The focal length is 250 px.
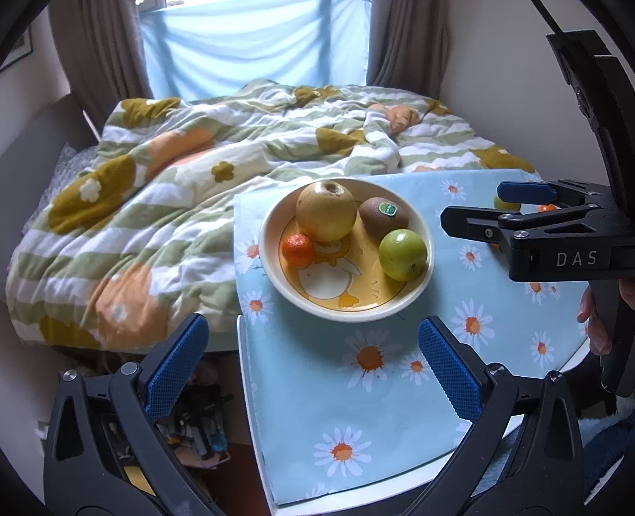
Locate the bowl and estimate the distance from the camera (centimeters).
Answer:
(276, 224), 29.6 centimeters

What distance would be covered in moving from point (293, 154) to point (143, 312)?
58.4cm

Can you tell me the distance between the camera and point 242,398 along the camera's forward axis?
634 millimetres

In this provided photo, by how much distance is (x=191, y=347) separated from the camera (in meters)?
0.090

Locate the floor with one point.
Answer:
(241, 479)

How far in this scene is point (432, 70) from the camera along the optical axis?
1.049 metres

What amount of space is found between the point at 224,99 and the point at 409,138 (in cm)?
86.0

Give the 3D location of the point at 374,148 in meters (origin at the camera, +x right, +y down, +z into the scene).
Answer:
(0.158, -0.299, 0.628)

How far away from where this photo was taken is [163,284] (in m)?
0.466

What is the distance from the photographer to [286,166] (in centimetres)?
67.5

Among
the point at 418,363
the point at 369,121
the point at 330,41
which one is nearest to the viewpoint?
the point at 418,363

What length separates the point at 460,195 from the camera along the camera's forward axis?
1.208 ft

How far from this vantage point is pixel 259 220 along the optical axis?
1.082 feet

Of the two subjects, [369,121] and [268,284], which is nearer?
[268,284]

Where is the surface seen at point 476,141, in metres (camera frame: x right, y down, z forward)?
(0.626, -0.445, 0.754)

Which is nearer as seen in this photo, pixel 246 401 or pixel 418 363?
pixel 246 401

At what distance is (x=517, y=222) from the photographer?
87 mm

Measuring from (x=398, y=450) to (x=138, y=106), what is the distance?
1176 millimetres

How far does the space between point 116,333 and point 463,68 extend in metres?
1.789
